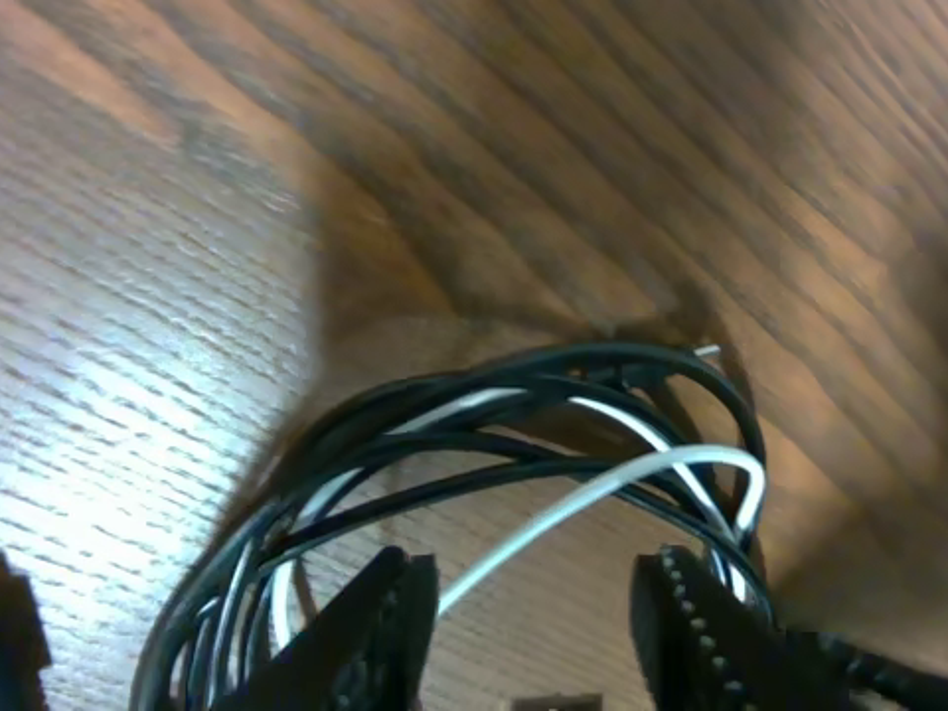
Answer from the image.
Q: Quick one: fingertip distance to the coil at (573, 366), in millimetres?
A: 60 mm
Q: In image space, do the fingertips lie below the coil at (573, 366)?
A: yes
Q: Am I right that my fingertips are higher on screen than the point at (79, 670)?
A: yes
